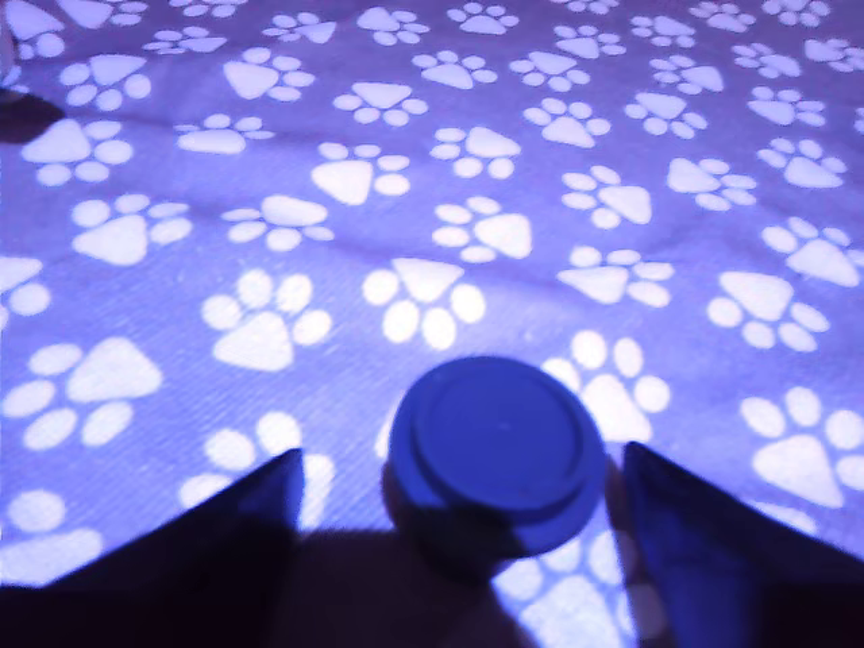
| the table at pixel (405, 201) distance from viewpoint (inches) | 7.7 |
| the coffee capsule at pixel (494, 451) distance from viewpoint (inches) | 3.8 |
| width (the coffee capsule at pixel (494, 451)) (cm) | 3.5 |
